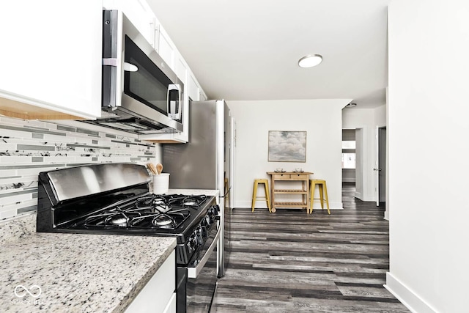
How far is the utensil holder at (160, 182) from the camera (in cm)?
196.6
